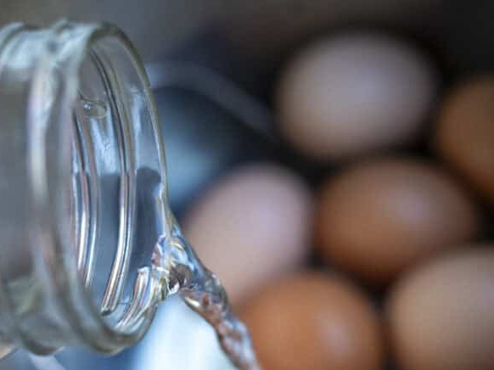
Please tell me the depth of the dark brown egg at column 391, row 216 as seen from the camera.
473 mm
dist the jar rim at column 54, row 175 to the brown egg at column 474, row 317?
185 mm
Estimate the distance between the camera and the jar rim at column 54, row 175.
302 mm
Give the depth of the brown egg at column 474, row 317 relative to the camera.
441 mm
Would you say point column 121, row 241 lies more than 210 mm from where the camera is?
yes
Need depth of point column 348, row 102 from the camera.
493 mm
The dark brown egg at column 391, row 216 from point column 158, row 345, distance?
96 mm
